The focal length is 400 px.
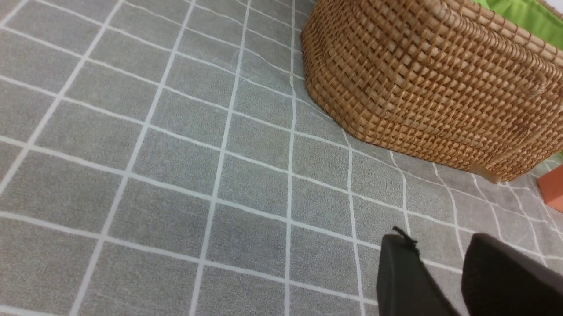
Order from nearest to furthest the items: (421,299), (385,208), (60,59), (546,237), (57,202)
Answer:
(421,299) → (57,202) → (60,59) → (385,208) → (546,237)

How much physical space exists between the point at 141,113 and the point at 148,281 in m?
0.111

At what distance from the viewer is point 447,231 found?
319 millimetres

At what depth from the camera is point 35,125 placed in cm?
21.3

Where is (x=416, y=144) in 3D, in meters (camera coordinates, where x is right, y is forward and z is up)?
(0.115, 0.347, 0.016)

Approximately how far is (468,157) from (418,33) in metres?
0.146

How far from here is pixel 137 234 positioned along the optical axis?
20.1 cm

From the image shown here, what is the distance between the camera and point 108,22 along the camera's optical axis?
11.49 inches

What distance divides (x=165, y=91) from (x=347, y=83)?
14.3 cm

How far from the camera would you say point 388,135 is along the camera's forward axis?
0.336 metres

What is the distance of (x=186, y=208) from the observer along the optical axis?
0.224 metres

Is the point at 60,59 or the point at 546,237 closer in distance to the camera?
the point at 60,59

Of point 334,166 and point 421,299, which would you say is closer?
point 421,299

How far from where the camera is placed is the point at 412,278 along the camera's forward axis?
8.7 cm

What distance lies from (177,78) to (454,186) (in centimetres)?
26.0

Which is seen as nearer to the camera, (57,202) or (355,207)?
(57,202)

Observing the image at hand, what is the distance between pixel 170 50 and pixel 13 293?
20.1 centimetres

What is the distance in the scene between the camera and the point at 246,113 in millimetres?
298

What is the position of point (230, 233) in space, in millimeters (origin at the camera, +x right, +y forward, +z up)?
(-31, 226, -40)

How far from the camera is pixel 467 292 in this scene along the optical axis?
11.5 centimetres

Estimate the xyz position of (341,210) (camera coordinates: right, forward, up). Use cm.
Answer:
(4.1, 28.0, -3.3)

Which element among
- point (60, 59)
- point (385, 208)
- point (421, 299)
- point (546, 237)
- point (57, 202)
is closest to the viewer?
point (421, 299)

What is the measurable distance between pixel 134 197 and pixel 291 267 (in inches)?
3.77
